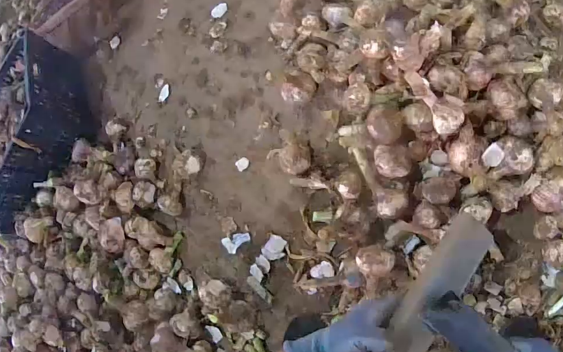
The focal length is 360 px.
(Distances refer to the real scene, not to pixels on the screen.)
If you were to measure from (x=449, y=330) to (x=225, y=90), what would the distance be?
0.554 m

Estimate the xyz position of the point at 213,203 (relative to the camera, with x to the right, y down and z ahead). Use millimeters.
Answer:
(-130, 51, 662)

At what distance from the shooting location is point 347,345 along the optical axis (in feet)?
1.079

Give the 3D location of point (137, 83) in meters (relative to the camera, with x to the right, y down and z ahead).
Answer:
(-0.359, -0.209, 0.789)

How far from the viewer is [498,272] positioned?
47.4 cm

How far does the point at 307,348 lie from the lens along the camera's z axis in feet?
1.128

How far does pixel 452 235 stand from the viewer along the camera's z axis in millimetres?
362

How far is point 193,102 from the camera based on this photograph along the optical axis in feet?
2.328

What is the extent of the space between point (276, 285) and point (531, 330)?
1.429 ft

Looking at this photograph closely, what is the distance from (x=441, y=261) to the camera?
352 millimetres

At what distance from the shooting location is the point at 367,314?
35.3 centimetres

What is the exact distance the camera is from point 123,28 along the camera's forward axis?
0.846m

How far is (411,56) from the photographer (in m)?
0.436

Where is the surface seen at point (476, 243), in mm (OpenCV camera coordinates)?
(218, 80, 357)
